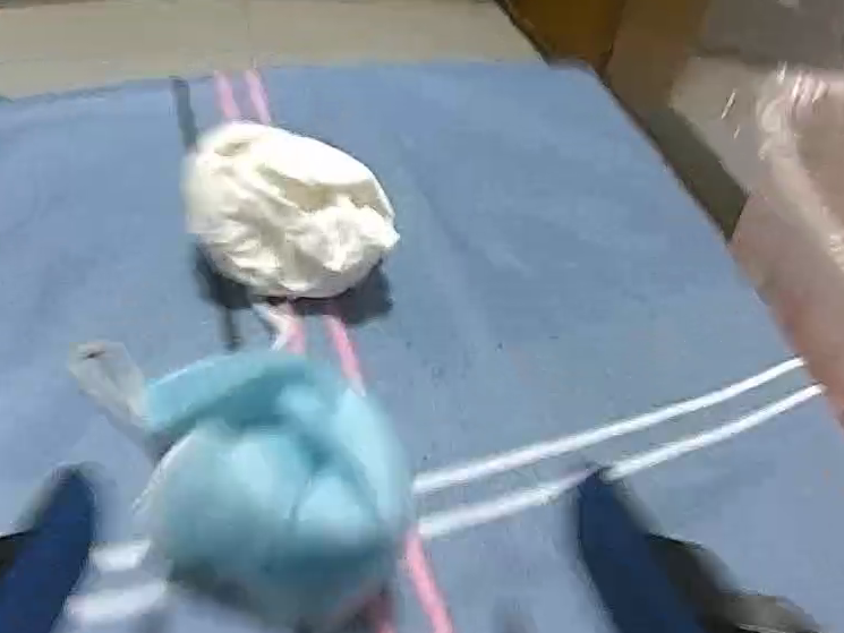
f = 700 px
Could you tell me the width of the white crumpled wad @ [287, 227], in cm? Best guess: 7.0 centimetres.
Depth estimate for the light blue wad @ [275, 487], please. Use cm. I'd say 12.2 centimetres.
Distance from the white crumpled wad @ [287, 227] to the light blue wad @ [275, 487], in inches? Around 4.2 inches.
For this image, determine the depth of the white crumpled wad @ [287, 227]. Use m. 0.214 metres or so.
